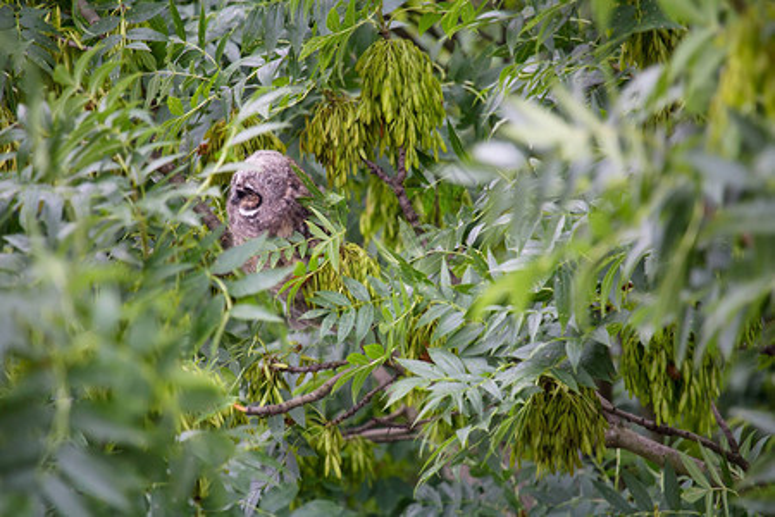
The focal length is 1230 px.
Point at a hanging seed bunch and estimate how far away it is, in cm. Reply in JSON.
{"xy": [400, 99], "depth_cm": 132.6}
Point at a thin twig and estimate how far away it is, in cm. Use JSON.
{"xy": [674, 433], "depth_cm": 136.1}
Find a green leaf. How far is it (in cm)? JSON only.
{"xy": [93, 476], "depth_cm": 82.8}
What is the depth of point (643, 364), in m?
1.251
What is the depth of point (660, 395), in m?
1.252
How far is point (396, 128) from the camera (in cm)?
133.5
